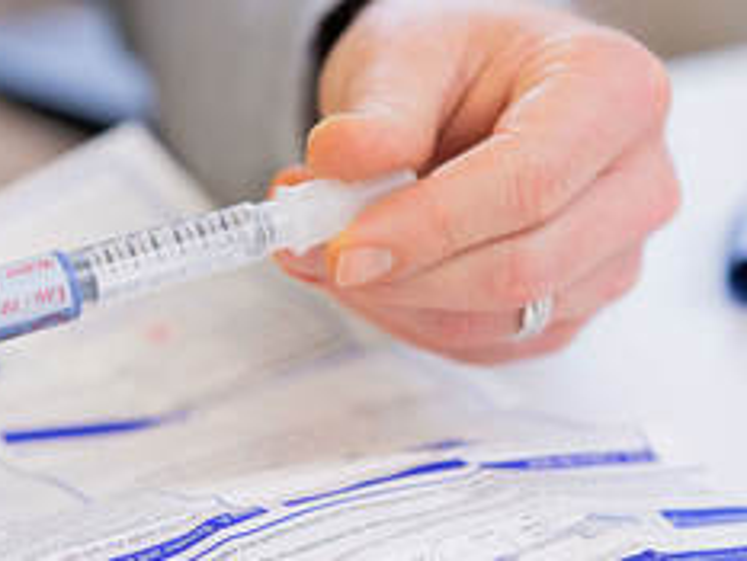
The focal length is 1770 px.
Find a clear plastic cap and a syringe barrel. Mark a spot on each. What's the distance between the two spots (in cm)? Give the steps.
Clear plastic cap: pixel (325, 209), depth ≈ 40.0 cm
Syringe barrel: pixel (174, 251), depth ≈ 38.9 cm
Offset in the image plane ≈ 3.5 cm
Depth offset = 40.0 - 38.9 = 1.1 cm
Distance = √(offset in the image plane² + depth offset²) = √(3.5² + 1.1²) = 3.7 cm
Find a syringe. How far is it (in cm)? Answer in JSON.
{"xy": [139, 258], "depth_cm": 38.4}
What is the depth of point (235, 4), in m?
0.560
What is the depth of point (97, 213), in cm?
50.9
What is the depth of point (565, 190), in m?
0.409
